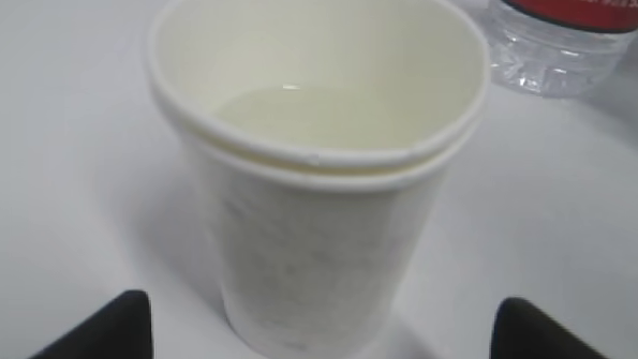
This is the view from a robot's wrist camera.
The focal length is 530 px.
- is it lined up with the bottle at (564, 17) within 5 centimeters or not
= no
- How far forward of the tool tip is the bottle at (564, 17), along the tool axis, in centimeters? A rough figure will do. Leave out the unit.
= 13
